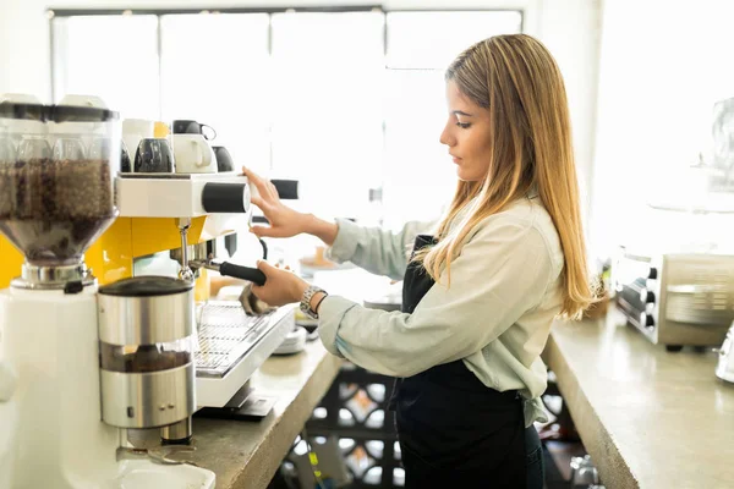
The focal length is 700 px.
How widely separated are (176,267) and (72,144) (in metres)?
0.60

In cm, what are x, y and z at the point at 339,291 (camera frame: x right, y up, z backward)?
(-11, -19, -285)

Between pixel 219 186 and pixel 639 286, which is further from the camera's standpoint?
pixel 639 286

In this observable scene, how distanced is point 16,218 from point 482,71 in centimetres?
77

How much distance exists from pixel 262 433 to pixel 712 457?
2.66 ft

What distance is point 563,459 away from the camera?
2.53 meters

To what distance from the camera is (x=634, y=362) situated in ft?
6.17

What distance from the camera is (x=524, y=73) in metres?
1.18

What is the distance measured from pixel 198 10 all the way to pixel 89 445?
3.85 metres

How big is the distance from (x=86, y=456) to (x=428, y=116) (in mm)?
3584

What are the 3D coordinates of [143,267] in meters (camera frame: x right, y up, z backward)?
(-0.43, -0.04, -1.35)

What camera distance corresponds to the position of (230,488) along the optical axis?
107cm

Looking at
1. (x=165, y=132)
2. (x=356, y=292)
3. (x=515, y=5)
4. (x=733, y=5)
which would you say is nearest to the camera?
(x=165, y=132)

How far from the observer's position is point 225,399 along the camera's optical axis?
3.93ft

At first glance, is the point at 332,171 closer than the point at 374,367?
No

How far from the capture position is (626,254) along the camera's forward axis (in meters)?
2.34

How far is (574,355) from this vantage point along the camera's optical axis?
1941 mm

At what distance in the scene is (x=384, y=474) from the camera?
2482 millimetres

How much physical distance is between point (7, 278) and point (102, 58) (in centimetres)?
371

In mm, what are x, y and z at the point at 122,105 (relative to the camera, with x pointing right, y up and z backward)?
(-1613, 918, -4598)

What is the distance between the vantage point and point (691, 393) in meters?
1.60

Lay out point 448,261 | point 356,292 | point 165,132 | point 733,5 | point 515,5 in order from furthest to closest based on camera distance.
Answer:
point 515,5
point 356,292
point 733,5
point 165,132
point 448,261

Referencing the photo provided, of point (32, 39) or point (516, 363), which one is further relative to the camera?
point (32, 39)
